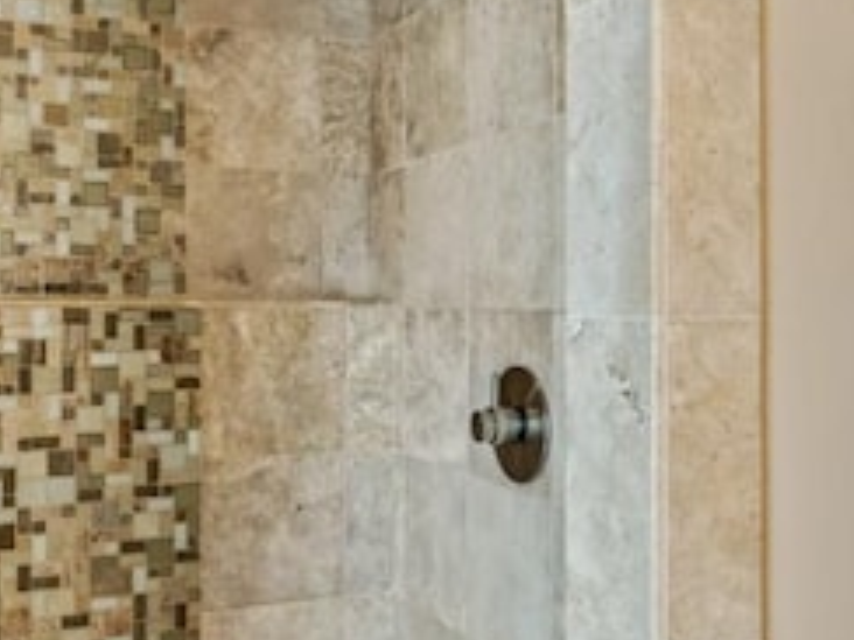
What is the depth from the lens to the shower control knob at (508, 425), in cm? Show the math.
Edge pixels: (514, 365), (514, 484)
Real span parallel to the image plane ≈ 21.3 cm
Span in the image = 484 − 365 = 119 px
Focal length ≈ 1110 px
Depth = focal length × real span / span in the image = 1110 × 21.3 / 119 = 198.7 cm
